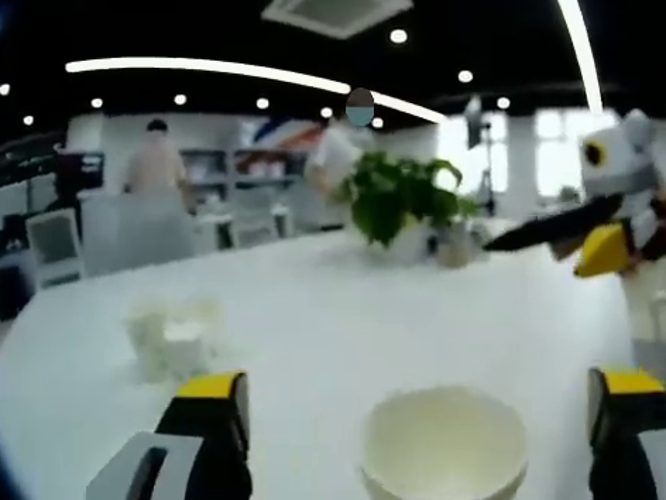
(1) For my depth test, please say which of the white table at (352, 308) and the green plant at (402, 198) is the farther object.
A: the white table
B: the green plant
Solution: B
(2) Could you check which is nearer to the camera, the upright paper cup at (443, 461) or the spot at (172, 346)?
A: the upright paper cup at (443, 461)
B: the spot at (172, 346)
Solution: A
(3) If I'm looking through this camera, how far away is the spot at (455, 149)?
A: 63.8 inches
B: 209.3 inches
C: 115.6 inches
D: 35.3 inches
Solution: B
(4) what is distance of the spot at (273, 239) to the camera
A: 243.6 inches
B: 119.4 inches
C: 497.1 inches
Solution: B
(5) In this image, which is closer: the spot at (271, 254) or the spot at (521, 277)?
A: the spot at (271, 254)
B: the spot at (521, 277)
Solution: B
(6) Now find how far the spot at (429, 418) is from the white table at (352, 308).
A: 7.6 inches
B: 15.5 inches
Solution: B
(7) So how far away from us is the spot at (408, 187) in this picture?
A: 26.9 inches
B: 16.8 inches
Solution: A
